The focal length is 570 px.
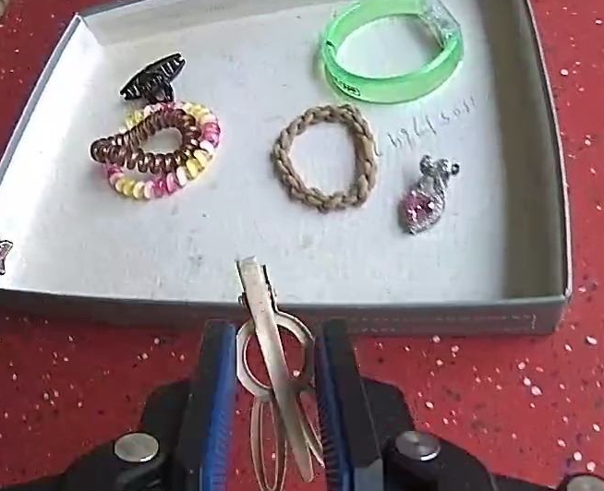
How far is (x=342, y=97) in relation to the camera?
285 millimetres

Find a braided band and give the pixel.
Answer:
[324, 159]

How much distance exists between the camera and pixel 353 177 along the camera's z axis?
0.853 feet

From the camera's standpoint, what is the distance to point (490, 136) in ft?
0.81

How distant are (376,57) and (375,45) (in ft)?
0.03

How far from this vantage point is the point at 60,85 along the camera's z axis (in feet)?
1.12

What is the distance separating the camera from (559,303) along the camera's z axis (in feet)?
0.58

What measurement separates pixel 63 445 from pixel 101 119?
7.94 inches

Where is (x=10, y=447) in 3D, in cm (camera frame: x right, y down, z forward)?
(-14.8, 10.7, 25.2)

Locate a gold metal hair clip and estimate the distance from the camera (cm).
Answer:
(273, 362), 12.9 cm

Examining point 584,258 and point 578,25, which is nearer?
point 584,258

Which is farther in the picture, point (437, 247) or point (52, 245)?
point (52, 245)

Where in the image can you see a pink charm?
(428,196)

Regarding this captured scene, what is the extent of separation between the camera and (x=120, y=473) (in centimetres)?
7.5

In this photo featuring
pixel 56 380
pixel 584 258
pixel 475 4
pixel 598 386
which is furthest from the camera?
pixel 475 4

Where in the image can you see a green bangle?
(393, 62)

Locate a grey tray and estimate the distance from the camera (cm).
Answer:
[550, 159], 21.1 cm

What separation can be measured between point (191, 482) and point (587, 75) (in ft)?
0.87

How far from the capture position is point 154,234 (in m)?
0.28

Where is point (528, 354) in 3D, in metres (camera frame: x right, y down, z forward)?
(0.088, 0.043, 0.205)

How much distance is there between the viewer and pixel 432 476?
7.6cm

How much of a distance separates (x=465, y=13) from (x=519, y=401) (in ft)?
0.68
